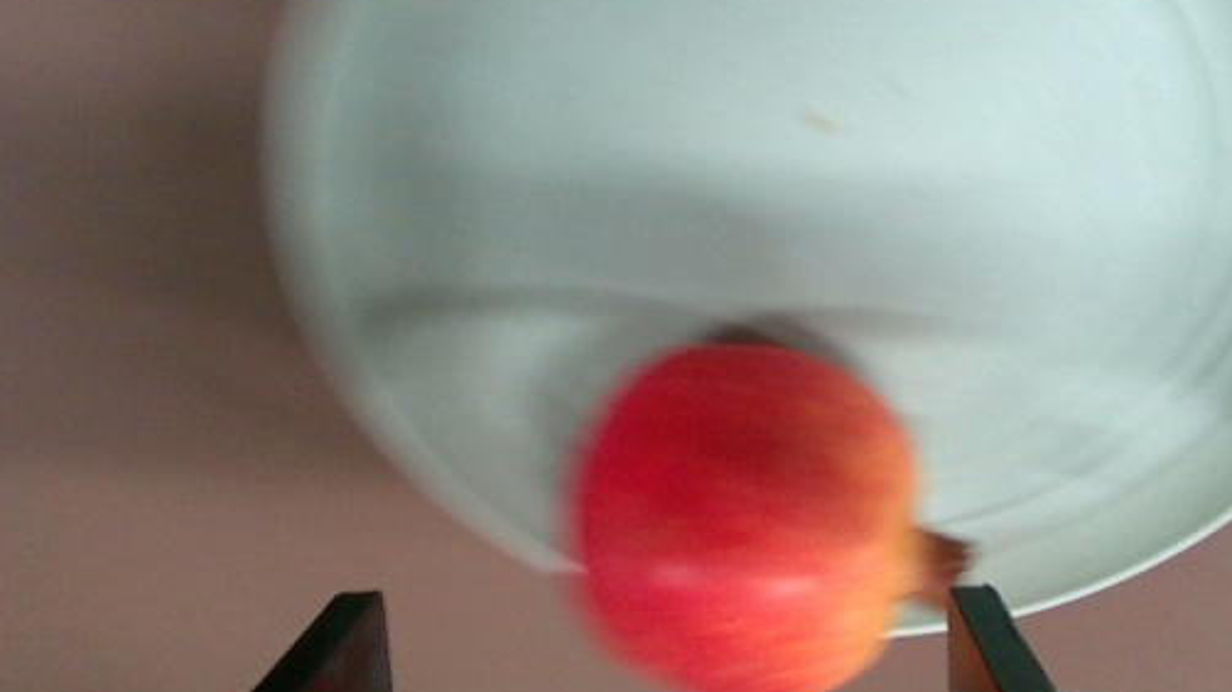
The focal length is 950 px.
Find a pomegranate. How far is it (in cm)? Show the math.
Position in the image: (737, 523)
Edges: (658, 359), (834, 688)
Apparent size = √((834 − 658)² + (688 − 359)²) = 373 px
Real size ≈ 7.6 cm
Distance from the camera = focal length × real size ÷ apparent size = 950 × 7.6 ÷ 373 = 19.4 cm
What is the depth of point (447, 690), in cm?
31.6
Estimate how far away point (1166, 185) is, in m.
0.192
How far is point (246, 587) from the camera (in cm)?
29.0
